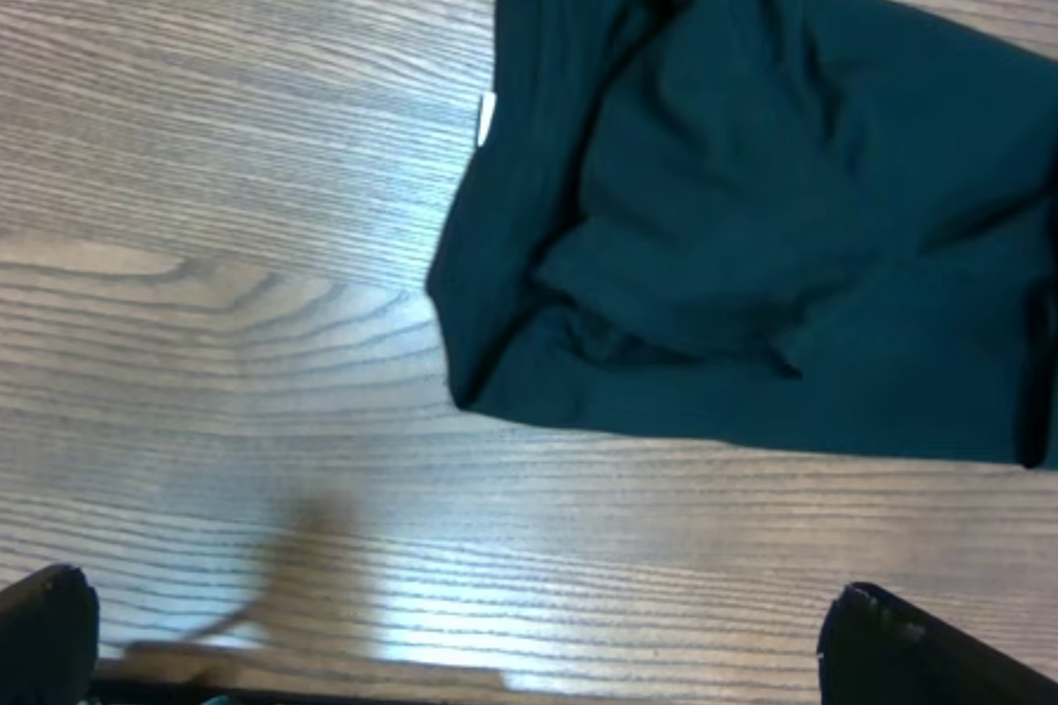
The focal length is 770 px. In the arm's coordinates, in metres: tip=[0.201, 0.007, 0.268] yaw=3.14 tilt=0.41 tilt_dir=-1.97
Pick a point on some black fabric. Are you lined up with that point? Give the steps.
Black fabric: at (831, 228)
Where the gripper would land: (366, 360)
Offset right in the picture ≈ 0.231 m
Offset up in the picture ≈ 0.066 m
Picture right, in the arm's axes = (cos(yaw), sin(yaw)) = (cos(3.14), sin(3.14)) = (-1.000, 0.002)
Picture up, in the arm's axes = (-sin(yaw), cos(yaw)) = (-0.002, -1.000)
Move = offset right × picture right + offset up × picture up = 0.231 × (-1.000, 0.002) + 0.066 × (-0.002, -1.000) = (-0.231, -0.066) m
Goal = tip + move = (0.201, 0.007) + (-0.231, -0.066) = (-0.030, -0.059) m
Distance to move = √((-0.231)² + (-0.066)²) = 0.240 m
Lined up (within 0.02 m)? 0.240 ≥ 0.02, so no
